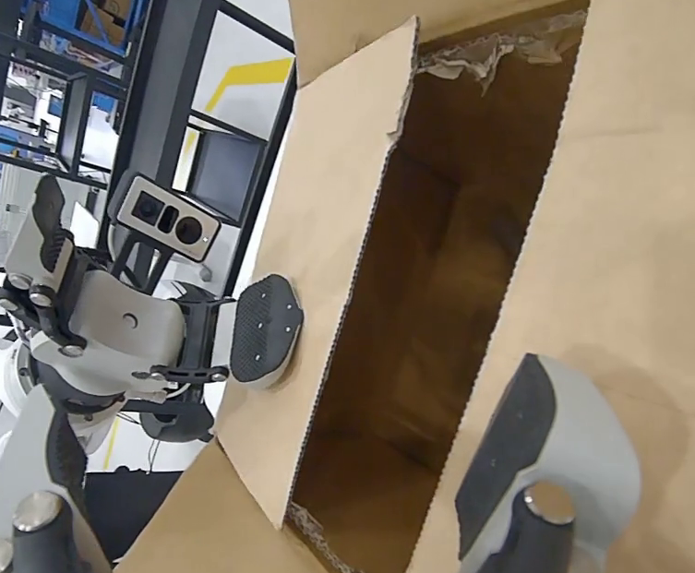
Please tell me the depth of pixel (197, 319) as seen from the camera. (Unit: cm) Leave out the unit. 23.7
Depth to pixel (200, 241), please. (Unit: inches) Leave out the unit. 11.5
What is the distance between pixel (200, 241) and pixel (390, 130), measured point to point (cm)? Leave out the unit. 15.3
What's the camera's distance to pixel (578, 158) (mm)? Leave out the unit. 140
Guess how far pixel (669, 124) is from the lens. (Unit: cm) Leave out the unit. 12.4
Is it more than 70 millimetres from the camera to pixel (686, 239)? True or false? True
